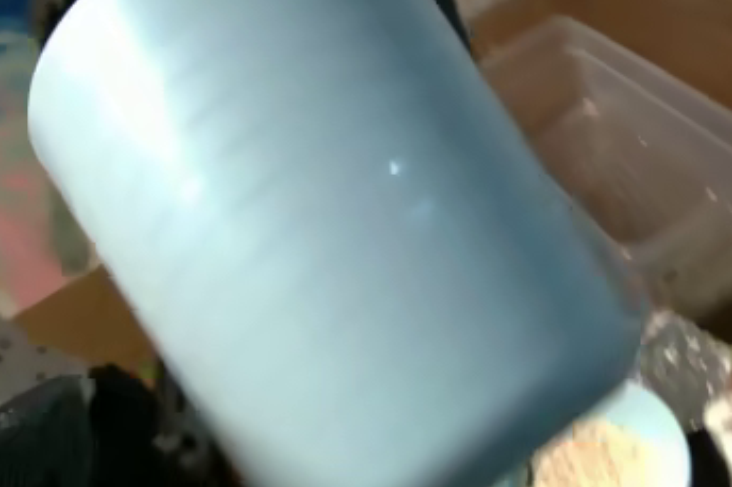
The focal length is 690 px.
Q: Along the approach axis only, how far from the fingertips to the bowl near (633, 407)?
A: Looking down the gripper's axis, the fingertips are behind the bowl near (633, 407) by 251mm.
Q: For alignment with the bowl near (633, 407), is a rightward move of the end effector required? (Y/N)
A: Y.
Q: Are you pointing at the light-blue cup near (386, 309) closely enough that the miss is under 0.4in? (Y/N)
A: N.
